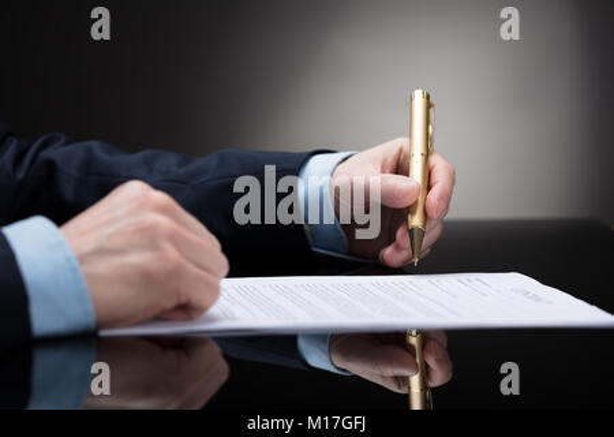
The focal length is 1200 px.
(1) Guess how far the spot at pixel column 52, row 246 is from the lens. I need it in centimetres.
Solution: Measured from the camera, the spot at pixel column 52, row 246 is 65 cm away.
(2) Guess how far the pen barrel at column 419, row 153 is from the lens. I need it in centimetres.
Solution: Measured from the camera, the pen barrel at column 419, row 153 is 90 cm away.
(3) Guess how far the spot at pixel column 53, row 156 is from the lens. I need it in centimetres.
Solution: Measured from the camera, the spot at pixel column 53, row 156 is 96 cm away.
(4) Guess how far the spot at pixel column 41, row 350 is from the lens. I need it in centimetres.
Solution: Measured from the camera, the spot at pixel column 41, row 350 is 63 cm away.
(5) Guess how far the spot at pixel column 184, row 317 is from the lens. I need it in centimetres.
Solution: Measured from the camera, the spot at pixel column 184, row 317 is 68 cm away.
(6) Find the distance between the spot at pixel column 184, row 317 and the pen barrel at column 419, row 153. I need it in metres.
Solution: The real-world distance between the spot at pixel column 184, row 317 and the pen barrel at column 419, row 153 is approximately 0.29 m.
